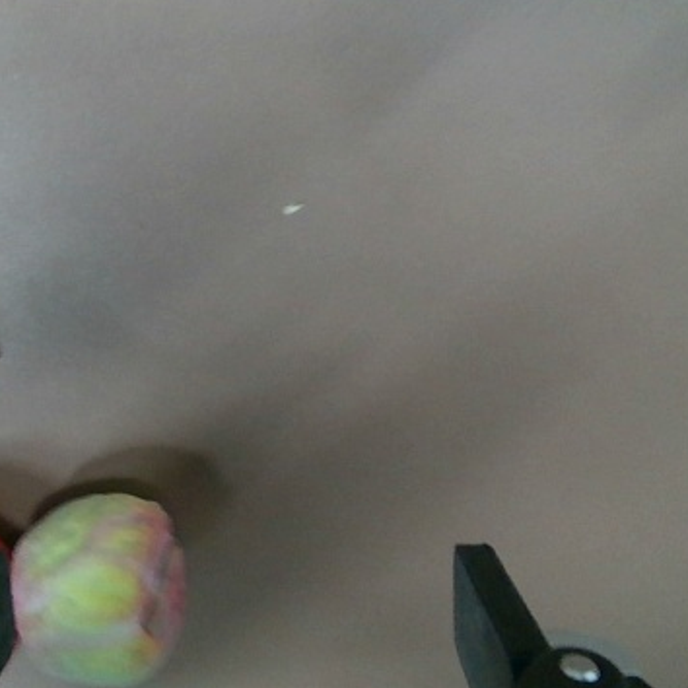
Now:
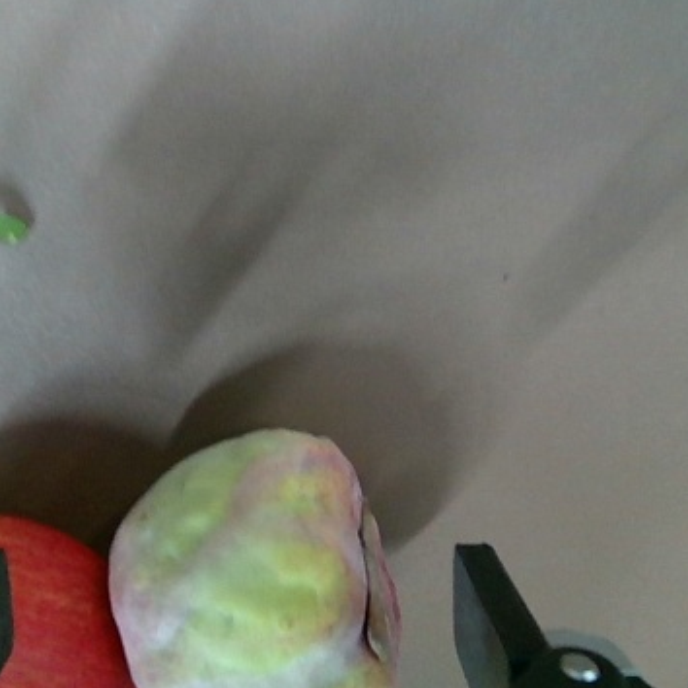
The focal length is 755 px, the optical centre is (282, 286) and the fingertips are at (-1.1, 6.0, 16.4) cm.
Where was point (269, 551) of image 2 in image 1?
[100, 570]
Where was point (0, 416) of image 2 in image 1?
out of view
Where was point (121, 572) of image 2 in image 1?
[19, 567]
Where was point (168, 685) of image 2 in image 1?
[35, 632]
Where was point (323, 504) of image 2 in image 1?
[136, 547]
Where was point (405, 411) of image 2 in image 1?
[208, 490]
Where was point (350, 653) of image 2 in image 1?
[135, 631]
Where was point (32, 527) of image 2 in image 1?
out of view
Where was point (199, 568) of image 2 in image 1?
[61, 573]
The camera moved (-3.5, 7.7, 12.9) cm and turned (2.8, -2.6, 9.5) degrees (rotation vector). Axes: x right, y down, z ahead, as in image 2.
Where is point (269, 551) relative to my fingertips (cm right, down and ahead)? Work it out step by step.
Same point in image 1: (100, 570)
Lens distortion: small
With the camera's turn undone = (100, 570) rotated by (-2.8, 2.6, -9.5) degrees = (185, 634)
Disparity in x = 185 - 269 = -84 px
Pixels from centre = 185 - 282 = -97 px
Depth = (focal length · move right - pixels from centre · move ahead) / disparity = (755 · (-3.5) - (-97) · 12.9) / (-84) = (-2642.5 - (-1251.3)) / (-84) = -1391.2 / (-84) = 16.6 cm
Right of the camera = (x - centre x) · depth / focal length = (269 - 282) · 16.6 / 755 = -0.3 cm
Down from the camera = (y - centre y) · depth / focal length = (551 - 286) · 16.6 / 755 = 5.8 cm
Offset = (right, down, depth) - fingertips = (-0.3, 5.8, 16.6) - (-1.1, 6.0, 16.4) = (0.8, -0.2, 0.2) cm
Between the fingers? yes
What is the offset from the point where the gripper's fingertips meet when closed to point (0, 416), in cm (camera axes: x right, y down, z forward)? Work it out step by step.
Same point in image 1: out of view, so can't triangulate
Estimated depth ≈ 20.4 cm
Right of the camera = (x - centre x) · depth / focal length = (0 - 282) · 20.4 / 755 = -7.6 cm
Down from the camera = (y - centre y) · depth / focal length = (416 - 286) · 20.4 / 755 = 3.5 cm
Offset = (right, down, depth) - fingertips = (-7.6, 3.5, 20.4) - (-1.1, 6.0, 16.4) = (-6.5, -2.5, 4.0) cm
Between the fingers? no
